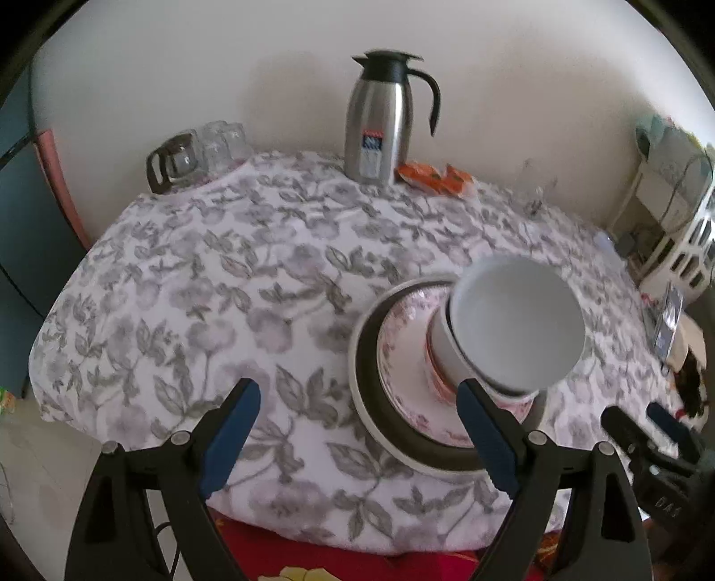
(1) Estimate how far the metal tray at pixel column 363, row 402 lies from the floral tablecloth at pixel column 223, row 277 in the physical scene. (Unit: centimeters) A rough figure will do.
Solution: 25 centimeters
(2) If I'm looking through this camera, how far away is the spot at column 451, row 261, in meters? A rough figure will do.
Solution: 0.39 meters
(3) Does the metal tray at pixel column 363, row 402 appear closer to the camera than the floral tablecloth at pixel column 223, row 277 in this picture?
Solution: yes
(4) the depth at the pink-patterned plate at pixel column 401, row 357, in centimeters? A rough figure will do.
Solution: 28 centimeters
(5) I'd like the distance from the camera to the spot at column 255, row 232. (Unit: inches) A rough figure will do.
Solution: 16 inches
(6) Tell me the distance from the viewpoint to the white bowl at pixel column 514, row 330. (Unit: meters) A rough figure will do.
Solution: 0.18 meters
